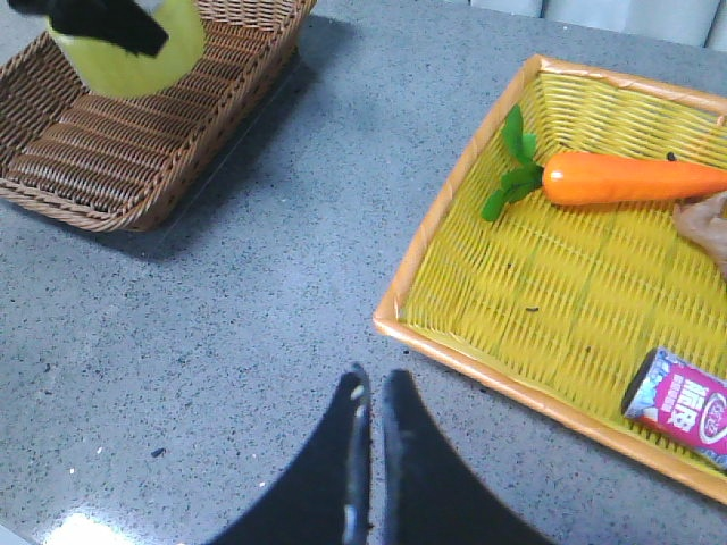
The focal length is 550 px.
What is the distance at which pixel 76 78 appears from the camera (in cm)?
57.7

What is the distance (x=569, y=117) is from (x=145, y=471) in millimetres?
423

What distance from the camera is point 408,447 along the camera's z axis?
0.083 metres

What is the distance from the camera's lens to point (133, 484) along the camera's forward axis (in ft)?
1.218

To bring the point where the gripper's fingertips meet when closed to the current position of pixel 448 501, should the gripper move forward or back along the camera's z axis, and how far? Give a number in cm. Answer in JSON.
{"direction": "back", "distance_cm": 4.7}

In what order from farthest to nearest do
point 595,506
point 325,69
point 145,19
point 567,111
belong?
1. point 325,69
2. point 567,111
3. point 145,19
4. point 595,506

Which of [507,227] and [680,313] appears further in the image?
[507,227]

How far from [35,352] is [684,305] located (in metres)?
0.482

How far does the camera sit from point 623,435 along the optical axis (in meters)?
0.290

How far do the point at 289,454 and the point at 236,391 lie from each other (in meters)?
0.061

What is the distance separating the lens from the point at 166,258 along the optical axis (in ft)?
1.541

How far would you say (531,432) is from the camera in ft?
1.197

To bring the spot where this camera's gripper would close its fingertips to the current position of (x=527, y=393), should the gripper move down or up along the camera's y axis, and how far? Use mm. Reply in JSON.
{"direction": "down", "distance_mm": 42}

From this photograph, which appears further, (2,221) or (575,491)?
(2,221)

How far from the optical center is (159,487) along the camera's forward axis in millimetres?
368

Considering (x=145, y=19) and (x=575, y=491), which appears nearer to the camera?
(x=575, y=491)

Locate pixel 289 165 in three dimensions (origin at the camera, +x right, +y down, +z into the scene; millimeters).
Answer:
(-73, -89, 517)

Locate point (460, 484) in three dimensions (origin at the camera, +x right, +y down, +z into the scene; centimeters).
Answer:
(1.2, 3.0, 7.4)

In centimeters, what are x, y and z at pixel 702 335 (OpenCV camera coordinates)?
(22.8, 5.1, 38.2)

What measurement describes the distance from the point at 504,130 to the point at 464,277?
122mm

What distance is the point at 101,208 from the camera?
1.610 ft

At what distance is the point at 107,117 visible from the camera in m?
0.557

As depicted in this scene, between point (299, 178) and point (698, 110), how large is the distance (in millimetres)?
325

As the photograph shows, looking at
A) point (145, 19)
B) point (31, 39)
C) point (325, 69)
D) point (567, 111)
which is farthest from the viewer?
point (31, 39)

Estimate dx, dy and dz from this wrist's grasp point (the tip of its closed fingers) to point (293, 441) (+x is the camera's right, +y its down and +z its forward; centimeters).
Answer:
(-5.1, 9.0, 26.0)

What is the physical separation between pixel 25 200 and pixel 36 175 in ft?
0.341

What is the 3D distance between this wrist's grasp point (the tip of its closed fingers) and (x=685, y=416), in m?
0.271
